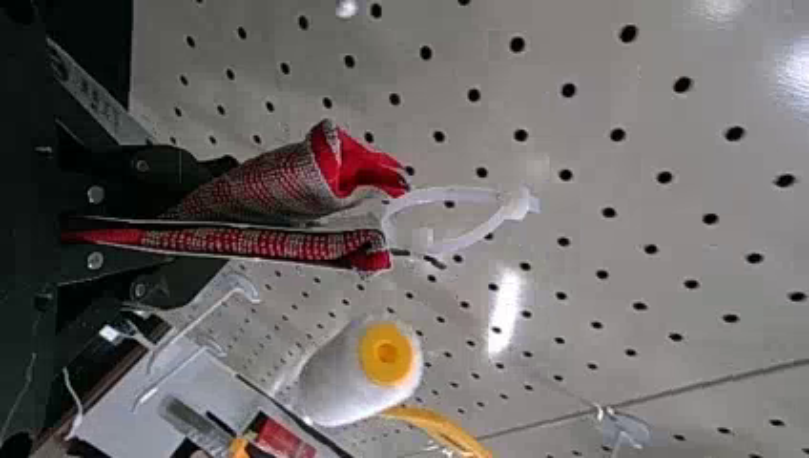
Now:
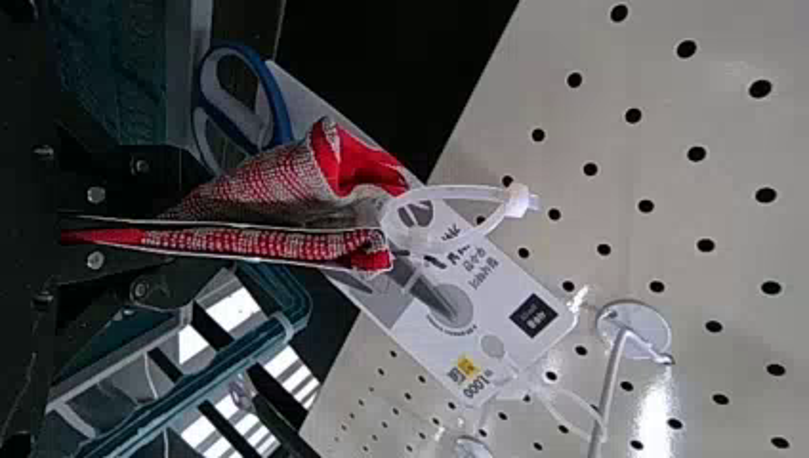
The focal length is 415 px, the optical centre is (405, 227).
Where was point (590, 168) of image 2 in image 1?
[244, 32]
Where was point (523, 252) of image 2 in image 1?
[222, 110]
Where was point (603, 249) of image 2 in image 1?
[271, 106]
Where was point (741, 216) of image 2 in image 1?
[337, 79]
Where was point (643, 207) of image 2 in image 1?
[285, 69]
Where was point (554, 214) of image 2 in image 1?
[231, 75]
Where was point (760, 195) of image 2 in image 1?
[347, 62]
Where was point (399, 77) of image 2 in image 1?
out of view
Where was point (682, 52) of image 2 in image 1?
out of view
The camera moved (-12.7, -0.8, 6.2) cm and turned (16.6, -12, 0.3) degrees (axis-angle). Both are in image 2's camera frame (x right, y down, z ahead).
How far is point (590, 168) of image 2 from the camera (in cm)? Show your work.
Same point in image 1: (244, 32)
Lens distortion: small
Without the rotation = (244, 32) rotated by (-16.6, 12, -0.3) degrees = (346, 172)
Disparity in x = 346 - 590 = -244 px
Pixels from centre = 346 - 405 = -59 px
Depth = (focal length * move right - pixels from centre * move ahead) / disparity = (415 * (-12.7) - (-59) * 6.2) / (-244) = (-5270.5 - (-365.8)) / (-244) = -4904.7 / (-244) = 20.1 cm
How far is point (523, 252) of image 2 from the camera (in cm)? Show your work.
Same point in image 1: (222, 110)
Lens distortion: small
Without the rotation = (222, 110) rotated by (-16.6, 12, -0.3) degrees = (323, 238)
Disparity in x = 323 - 523 = -200 px
Pixels from centre = 323 - 405 = -82 px
Depth = (focal length * move right - pixels from centre * move ahead) / disparity = (415 * (-12.7) - (-82) * 6.2) / (-200) = (-5270.5 - (-508.4)) / (-200) = -4762.1 / (-200) = 23.8 cm
